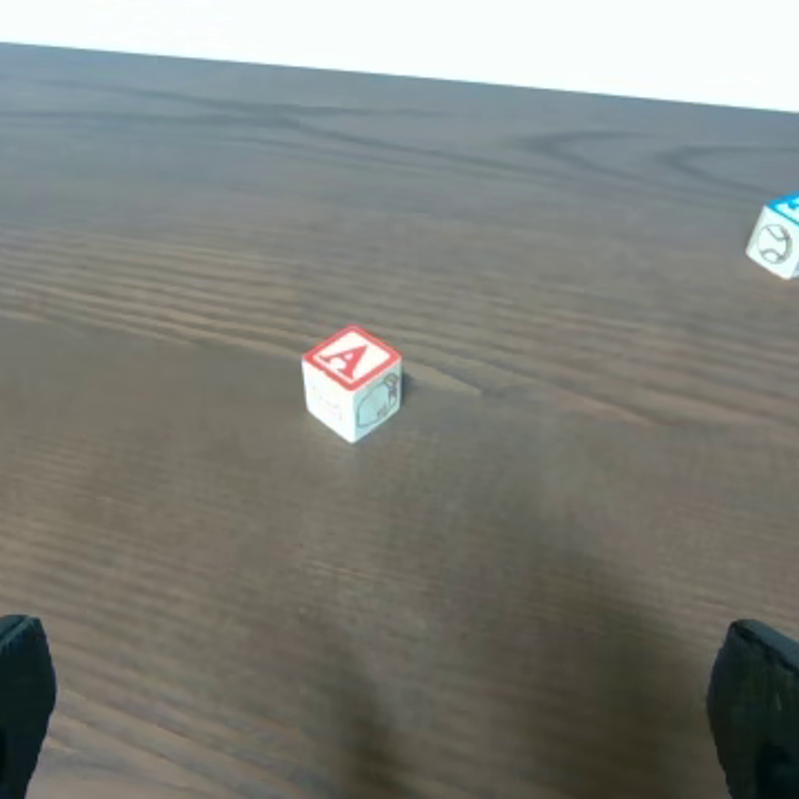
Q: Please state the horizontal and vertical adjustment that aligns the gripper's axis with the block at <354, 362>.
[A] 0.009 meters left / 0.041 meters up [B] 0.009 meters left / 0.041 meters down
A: B
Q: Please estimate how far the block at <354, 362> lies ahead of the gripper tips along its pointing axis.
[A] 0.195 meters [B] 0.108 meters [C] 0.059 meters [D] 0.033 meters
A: A
